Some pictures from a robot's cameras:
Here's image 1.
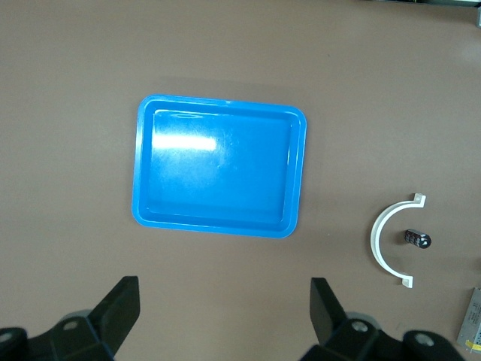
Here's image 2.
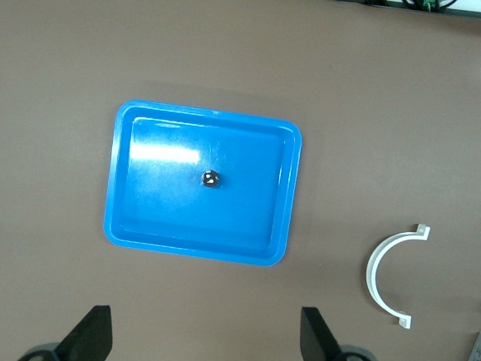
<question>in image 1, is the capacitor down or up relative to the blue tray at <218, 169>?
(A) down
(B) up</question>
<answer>(A)</answer>
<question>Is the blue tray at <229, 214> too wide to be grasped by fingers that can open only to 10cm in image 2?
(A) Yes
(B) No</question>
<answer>(A)</answer>
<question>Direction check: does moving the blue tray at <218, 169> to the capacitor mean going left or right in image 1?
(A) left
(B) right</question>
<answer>(B)</answer>
